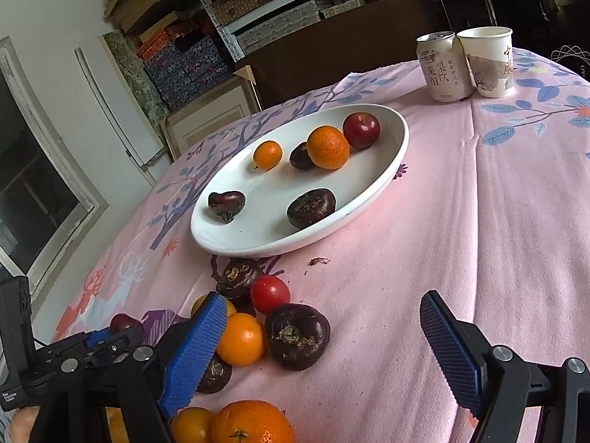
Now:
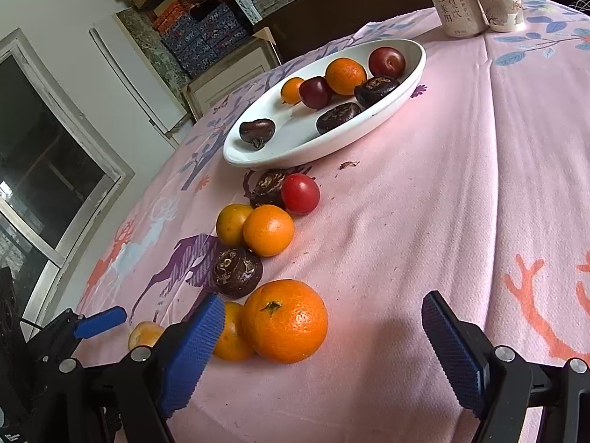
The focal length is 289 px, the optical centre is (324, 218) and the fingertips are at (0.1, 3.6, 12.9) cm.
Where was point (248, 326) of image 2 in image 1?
[217, 441]
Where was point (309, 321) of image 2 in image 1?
out of view
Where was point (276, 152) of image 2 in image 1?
[243, 245]
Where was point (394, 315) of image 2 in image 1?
[357, 441]
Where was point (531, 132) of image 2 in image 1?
[516, 239]
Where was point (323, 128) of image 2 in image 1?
[294, 219]
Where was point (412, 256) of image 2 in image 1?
[378, 382]
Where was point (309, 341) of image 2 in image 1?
out of view
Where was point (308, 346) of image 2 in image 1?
out of view
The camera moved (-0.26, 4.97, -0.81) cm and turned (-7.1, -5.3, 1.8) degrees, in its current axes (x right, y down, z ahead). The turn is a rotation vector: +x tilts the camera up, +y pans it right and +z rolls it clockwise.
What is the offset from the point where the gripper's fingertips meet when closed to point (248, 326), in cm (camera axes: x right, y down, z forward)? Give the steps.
In image 1: (217, 441)
Lens distortion: too large to triangulate
Depth ≈ 13.1 cm
Right of the camera ≈ -3.8 cm
Down from the camera ≈ 5.3 cm
From the fingertips = (right, down, depth) - fingertips = (-3.8, 5.3, 13.1) - (0.1, 3.6, 12.9) = (-3.9, 1.7, 0.2) cm
Between the fingers? maybe
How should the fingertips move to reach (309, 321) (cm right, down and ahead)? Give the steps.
In image 1: out of view, so can't triangulate
Depth ≈ 12.7 cm
Right of the camera ≈ -0.7 cm
Down from the camera ≈ 4.7 cm
From the fingertips = (right, down, depth) - fingertips = (-0.7, 4.7, 12.7) - (0.1, 3.6, 12.9) = (-0.8, 1.1, -0.2) cm
Between the fingers? yes
